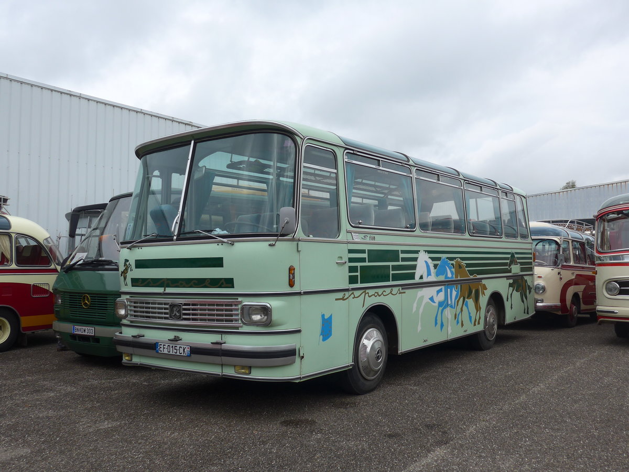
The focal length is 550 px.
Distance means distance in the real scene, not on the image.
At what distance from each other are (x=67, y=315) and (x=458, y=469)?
6.15m

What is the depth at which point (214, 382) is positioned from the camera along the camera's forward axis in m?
7.01

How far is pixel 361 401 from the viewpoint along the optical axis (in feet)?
19.5

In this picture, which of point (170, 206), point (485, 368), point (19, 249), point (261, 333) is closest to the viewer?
point (261, 333)

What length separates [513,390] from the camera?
639 cm

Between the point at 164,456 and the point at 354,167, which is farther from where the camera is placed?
the point at 354,167

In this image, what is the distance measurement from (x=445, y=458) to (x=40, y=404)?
433 centimetres

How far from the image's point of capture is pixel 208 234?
541 centimetres

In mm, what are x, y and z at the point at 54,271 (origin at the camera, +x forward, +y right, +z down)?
(10141, -4767, 658)

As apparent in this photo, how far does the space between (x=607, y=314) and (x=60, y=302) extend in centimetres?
897

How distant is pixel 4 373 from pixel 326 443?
526cm

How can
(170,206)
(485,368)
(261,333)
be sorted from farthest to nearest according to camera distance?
(485,368) > (170,206) > (261,333)

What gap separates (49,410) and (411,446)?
3727mm

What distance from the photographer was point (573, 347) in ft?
31.3

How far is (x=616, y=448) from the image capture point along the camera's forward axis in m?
4.49

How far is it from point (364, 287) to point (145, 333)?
242 cm

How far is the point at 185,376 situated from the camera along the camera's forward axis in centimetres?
741

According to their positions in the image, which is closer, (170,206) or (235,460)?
(235,460)

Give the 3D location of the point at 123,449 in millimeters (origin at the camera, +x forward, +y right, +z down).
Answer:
(4535, -1565, 1750)

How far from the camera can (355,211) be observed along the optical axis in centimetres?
621

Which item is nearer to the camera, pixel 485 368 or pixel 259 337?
pixel 259 337

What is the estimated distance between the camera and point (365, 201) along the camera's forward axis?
21.1ft

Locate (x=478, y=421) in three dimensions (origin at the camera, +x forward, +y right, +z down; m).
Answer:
(5.21, 1.54, 1.75)
